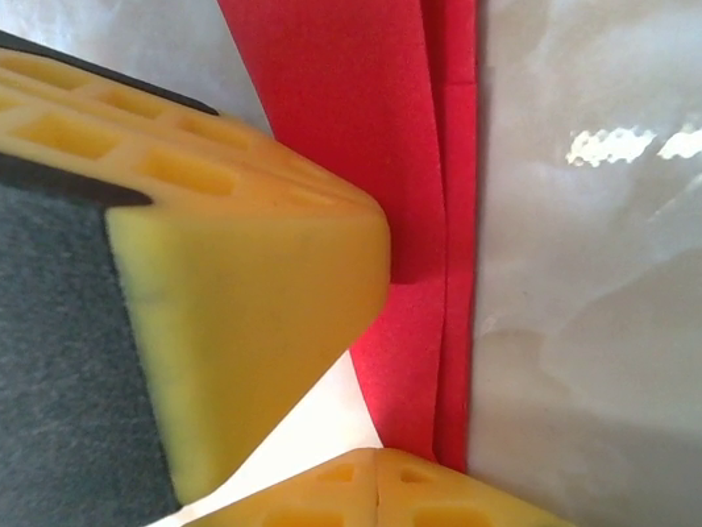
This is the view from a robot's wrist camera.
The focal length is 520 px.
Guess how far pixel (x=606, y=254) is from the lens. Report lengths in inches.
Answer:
It's about 2.3 in away.
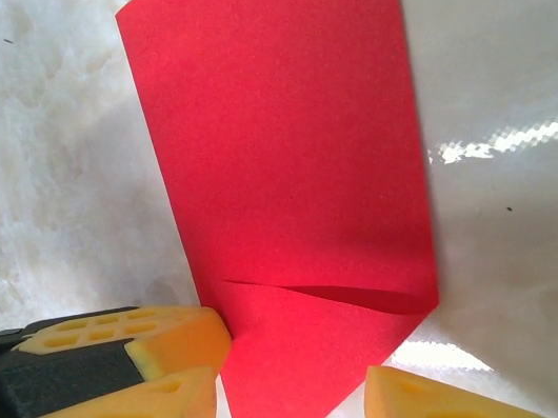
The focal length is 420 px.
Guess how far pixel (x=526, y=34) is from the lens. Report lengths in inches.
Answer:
It's about 2.9 in away.
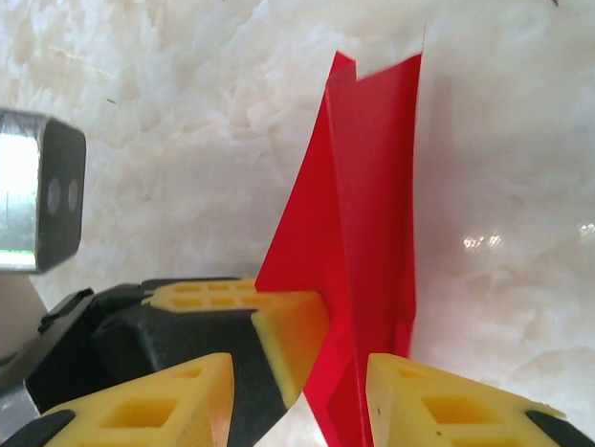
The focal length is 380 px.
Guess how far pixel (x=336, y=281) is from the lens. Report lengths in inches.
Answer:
It's about 5.3 in away.
